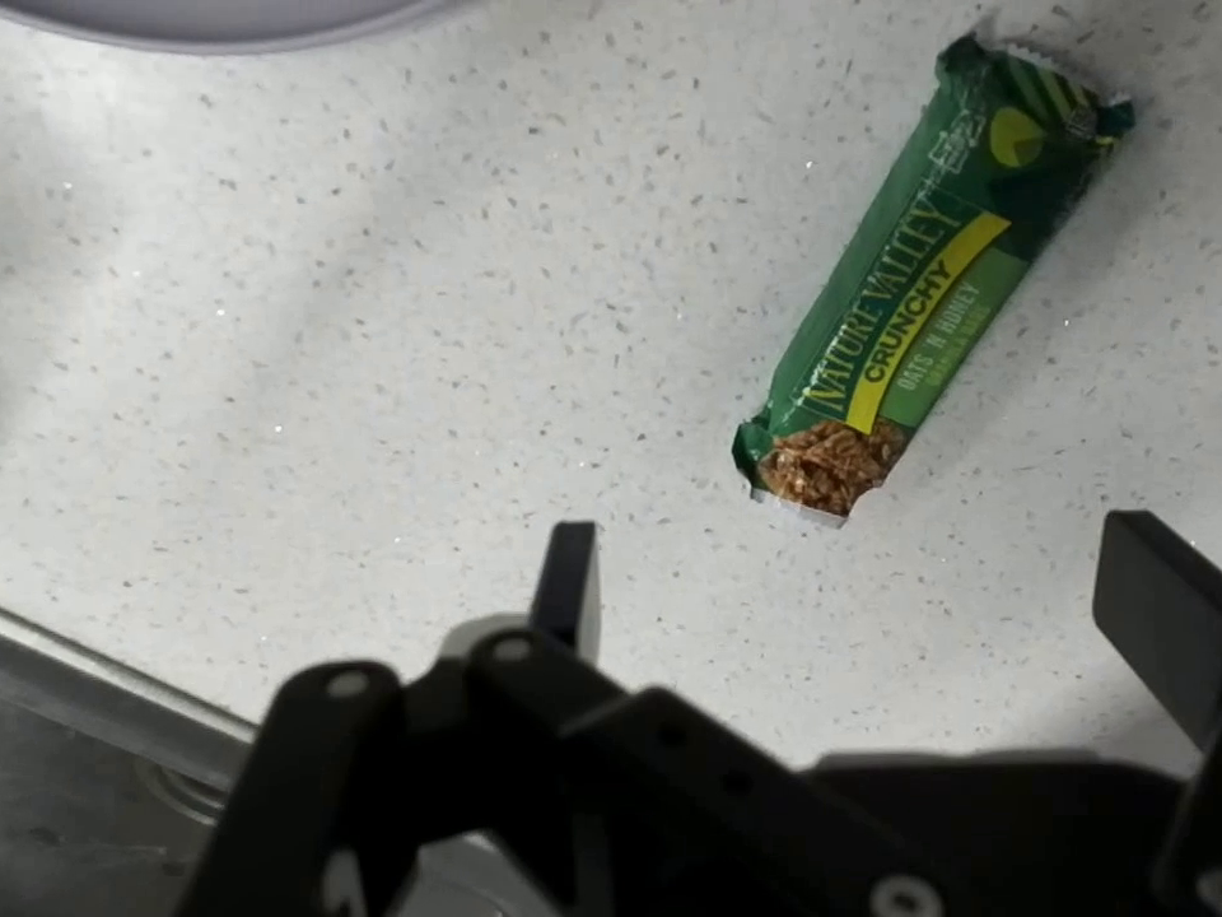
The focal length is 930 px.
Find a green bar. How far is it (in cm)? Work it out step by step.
Position in the image: (914, 287)
Endpoints: (752, 494), (1054, 64)
Size in the image = √((1054 − 752)² + (494 − 64)²) = 525 px
Physical size ≈ 13.5 cm
Distance = focal length × physical size / size in the image = 930 × 13.5 / 525 = 23.9 cm
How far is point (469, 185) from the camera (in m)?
0.239
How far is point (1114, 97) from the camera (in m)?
0.228
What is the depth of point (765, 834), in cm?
7.6
